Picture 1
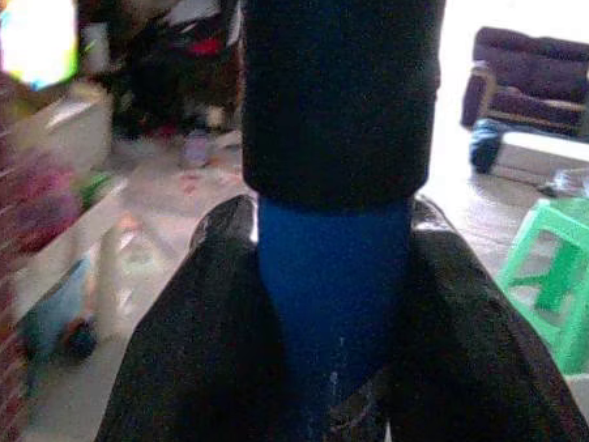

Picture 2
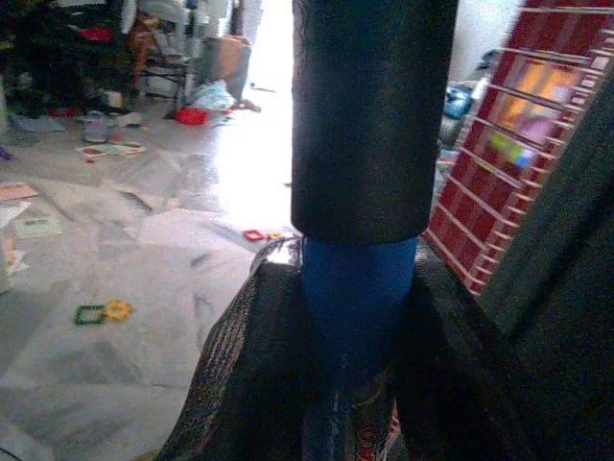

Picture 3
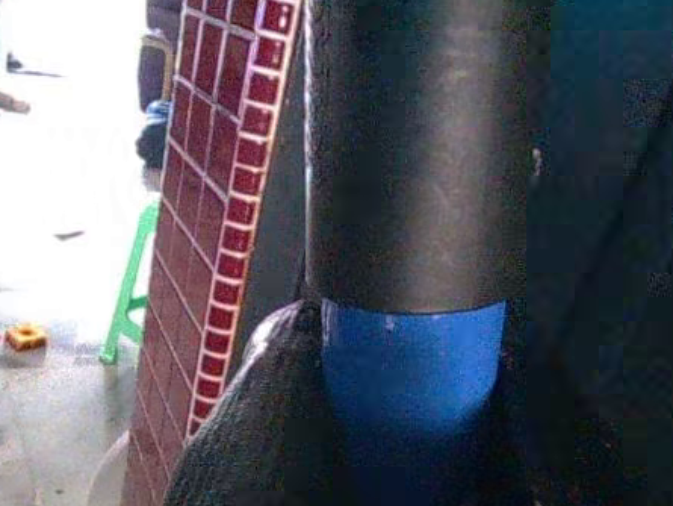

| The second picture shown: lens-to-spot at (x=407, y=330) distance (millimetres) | 70 |
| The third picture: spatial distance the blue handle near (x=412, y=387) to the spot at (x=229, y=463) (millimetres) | 20 |
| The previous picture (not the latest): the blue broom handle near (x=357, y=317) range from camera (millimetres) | 66 |
